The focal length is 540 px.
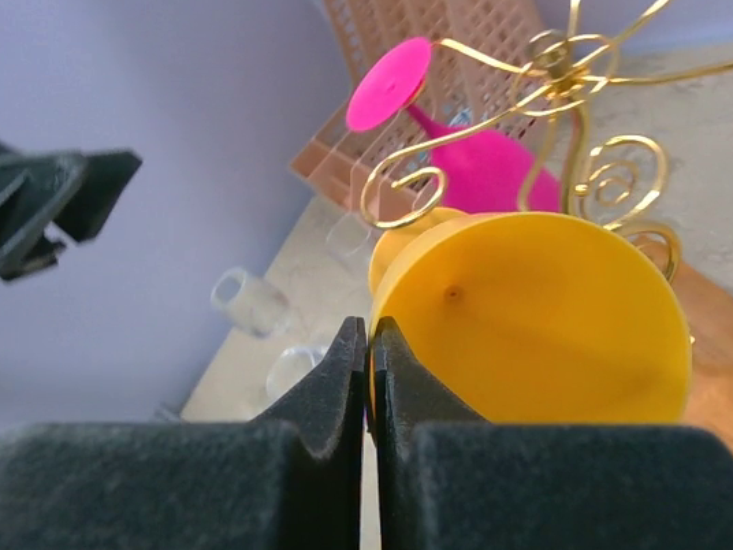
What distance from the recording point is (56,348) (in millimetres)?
781

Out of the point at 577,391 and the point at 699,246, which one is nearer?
the point at 577,391

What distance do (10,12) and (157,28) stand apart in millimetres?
188

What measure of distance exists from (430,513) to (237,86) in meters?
0.949

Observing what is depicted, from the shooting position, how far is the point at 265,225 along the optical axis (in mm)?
973

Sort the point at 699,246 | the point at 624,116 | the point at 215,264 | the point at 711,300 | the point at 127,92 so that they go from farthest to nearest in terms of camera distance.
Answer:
the point at 215,264 > the point at 127,92 > the point at 624,116 > the point at 699,246 > the point at 711,300

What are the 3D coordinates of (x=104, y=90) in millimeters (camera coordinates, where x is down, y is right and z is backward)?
(-265, -378, -770)

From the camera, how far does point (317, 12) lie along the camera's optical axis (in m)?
0.971

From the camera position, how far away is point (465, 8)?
586mm

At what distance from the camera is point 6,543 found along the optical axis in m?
0.031

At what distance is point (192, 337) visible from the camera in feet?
2.999

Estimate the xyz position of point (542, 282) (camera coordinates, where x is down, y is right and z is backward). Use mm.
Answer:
(2, 56, -169)

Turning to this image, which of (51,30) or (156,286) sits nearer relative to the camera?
(51,30)

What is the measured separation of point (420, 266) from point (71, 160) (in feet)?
0.734

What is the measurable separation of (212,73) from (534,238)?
828mm

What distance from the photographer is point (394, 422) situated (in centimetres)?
7.7

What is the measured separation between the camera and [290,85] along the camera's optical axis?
0.961 meters

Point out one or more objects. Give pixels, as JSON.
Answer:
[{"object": "yellow wine glass", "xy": [529, 323]}]
